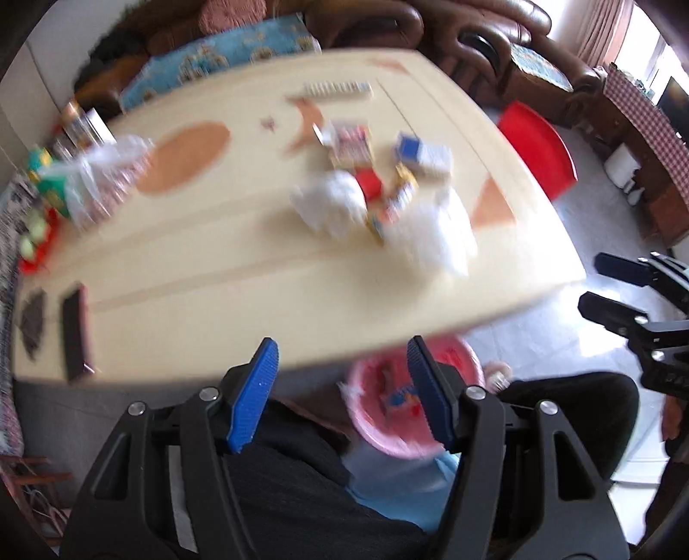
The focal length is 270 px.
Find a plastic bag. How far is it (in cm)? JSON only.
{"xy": [434, 234], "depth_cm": 26.5}
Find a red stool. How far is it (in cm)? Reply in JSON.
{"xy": [539, 144], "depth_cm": 46.8}
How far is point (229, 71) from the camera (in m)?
0.534
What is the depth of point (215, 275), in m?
0.302
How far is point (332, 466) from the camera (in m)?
0.311
